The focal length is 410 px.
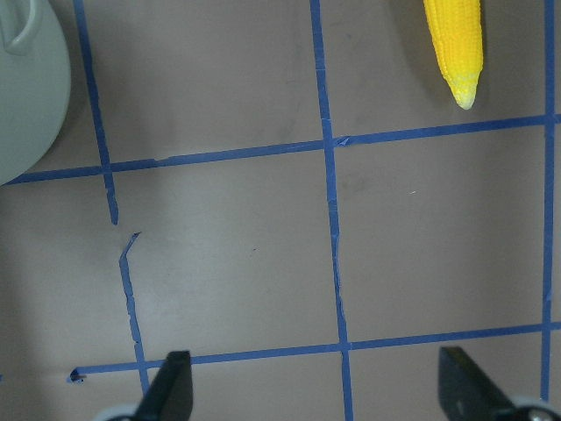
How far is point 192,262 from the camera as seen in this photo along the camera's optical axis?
47.1 cm

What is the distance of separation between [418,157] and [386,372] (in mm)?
262

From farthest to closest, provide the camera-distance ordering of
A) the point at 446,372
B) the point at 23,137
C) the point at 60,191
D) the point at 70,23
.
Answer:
1. the point at 60,191
2. the point at 70,23
3. the point at 23,137
4. the point at 446,372

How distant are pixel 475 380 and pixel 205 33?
404 mm

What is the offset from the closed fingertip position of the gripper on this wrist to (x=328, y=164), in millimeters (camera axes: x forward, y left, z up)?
(286, -39, 110)

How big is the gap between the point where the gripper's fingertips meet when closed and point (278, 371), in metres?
0.37

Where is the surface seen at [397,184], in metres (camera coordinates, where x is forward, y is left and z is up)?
(0.450, -0.128, 0.030)

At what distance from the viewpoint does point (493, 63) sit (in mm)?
423

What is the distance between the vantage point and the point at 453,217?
45.7cm

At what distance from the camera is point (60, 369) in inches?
19.73

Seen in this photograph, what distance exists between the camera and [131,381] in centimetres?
50.3

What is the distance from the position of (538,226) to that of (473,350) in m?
0.16

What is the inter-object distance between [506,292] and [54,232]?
527 millimetres

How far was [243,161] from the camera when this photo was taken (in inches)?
17.59

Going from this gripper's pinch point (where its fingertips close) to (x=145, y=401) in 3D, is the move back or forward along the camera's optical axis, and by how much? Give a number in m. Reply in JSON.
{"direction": "back", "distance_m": 0.048}

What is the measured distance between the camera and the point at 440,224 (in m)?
0.46

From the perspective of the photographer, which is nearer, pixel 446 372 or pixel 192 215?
pixel 446 372

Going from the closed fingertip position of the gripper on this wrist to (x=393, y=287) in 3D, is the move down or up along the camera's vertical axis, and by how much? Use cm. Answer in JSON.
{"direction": "down", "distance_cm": 3.0}

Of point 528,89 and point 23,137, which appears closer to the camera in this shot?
point 23,137

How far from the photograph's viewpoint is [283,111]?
43.5 cm

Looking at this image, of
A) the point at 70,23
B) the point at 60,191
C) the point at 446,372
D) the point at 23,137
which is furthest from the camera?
the point at 60,191

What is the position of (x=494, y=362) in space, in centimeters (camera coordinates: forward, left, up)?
(49.3, -25.9, -18.3)

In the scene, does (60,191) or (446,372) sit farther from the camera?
(60,191)

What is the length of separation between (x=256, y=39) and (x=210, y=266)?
0.831 ft

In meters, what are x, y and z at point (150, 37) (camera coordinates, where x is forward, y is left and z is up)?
(0.422, 0.136, 0.181)

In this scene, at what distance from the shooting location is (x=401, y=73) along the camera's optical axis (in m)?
0.43

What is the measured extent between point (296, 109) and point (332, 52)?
6.8cm
